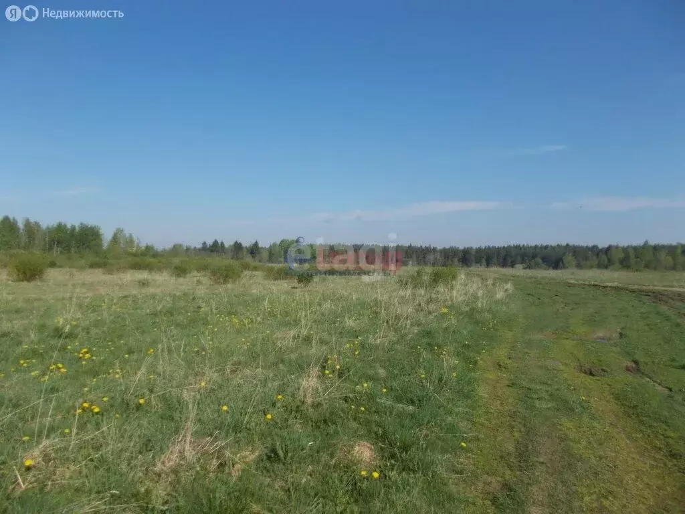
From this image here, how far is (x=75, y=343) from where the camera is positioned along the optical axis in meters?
8.05

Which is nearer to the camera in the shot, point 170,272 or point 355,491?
point 355,491

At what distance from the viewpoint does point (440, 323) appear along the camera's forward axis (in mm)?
10438

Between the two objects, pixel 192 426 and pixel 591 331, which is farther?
pixel 591 331

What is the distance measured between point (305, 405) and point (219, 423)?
40.3 inches

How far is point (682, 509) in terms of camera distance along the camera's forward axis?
3.22 m

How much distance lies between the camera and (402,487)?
341 cm

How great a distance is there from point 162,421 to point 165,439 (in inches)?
21.6

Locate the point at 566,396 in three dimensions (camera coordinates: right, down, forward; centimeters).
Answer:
(305, 189, 564)

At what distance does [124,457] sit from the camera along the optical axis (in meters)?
3.54

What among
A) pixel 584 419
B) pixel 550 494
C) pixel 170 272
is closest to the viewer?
pixel 550 494

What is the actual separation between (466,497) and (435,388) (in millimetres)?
2355

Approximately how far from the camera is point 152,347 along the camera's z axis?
25.5ft

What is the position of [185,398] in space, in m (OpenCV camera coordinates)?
(-1.83, 1.65, 4.84)

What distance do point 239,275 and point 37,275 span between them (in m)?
12.6

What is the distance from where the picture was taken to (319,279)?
106 feet

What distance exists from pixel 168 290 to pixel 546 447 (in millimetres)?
20044

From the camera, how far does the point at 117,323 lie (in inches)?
398

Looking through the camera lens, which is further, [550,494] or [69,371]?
[69,371]

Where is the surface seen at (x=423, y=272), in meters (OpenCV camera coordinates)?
(4.06, 0.79, 20.78)

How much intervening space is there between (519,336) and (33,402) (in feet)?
30.6

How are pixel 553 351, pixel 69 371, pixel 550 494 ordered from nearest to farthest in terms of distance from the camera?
1. pixel 550 494
2. pixel 69 371
3. pixel 553 351

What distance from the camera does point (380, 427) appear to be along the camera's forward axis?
14.5 feet
